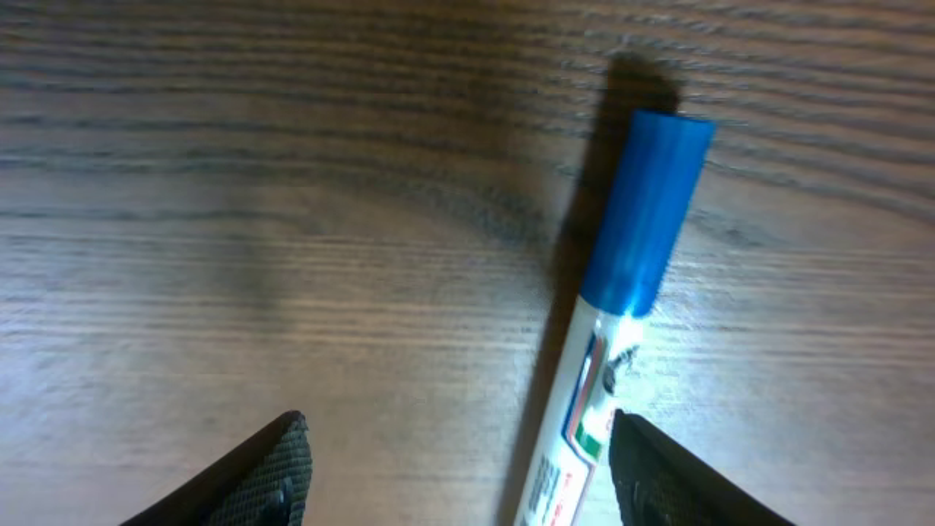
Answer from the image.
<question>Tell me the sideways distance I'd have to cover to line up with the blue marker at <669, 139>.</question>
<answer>right: 3.6 cm</answer>
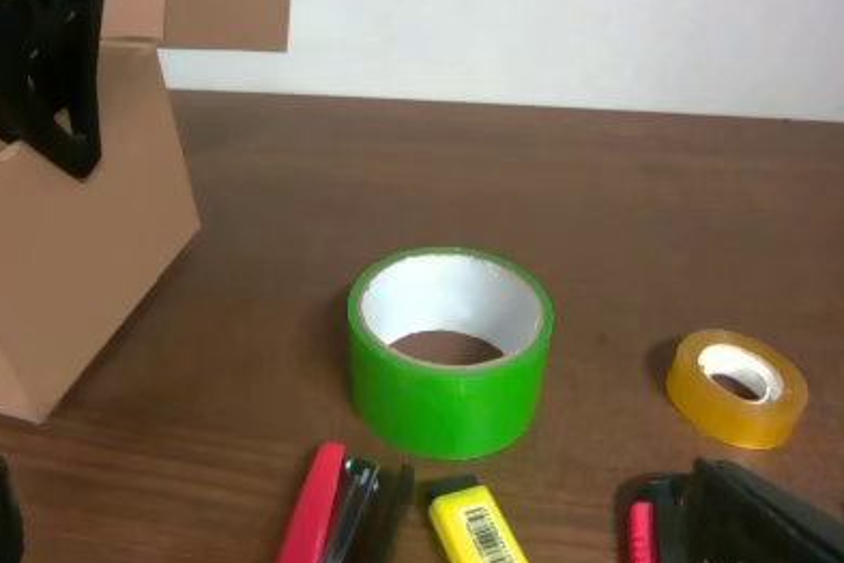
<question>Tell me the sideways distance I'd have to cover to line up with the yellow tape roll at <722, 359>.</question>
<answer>right: 17.0 cm</answer>
